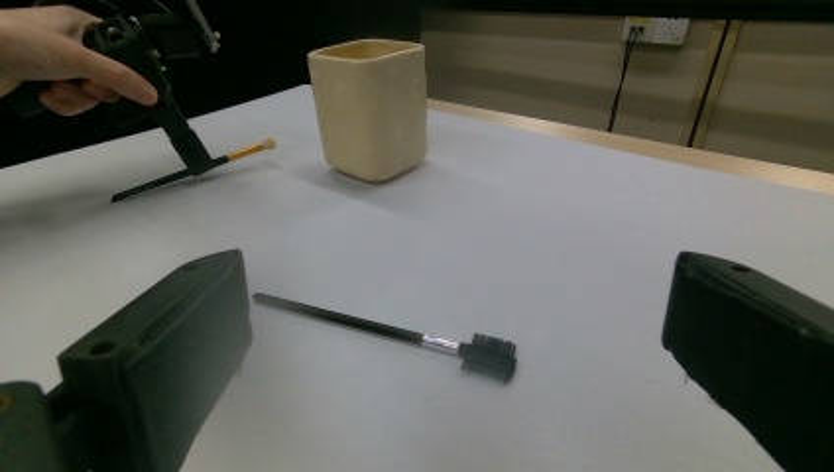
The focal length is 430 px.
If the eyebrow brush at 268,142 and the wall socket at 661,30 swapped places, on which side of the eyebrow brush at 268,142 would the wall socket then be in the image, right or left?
left
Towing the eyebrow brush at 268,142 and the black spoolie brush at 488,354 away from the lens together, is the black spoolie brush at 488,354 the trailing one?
yes
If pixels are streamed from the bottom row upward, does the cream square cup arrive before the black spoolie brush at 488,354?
no
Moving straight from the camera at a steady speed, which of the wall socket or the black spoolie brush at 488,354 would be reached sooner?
the black spoolie brush
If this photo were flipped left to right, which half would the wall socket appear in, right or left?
left
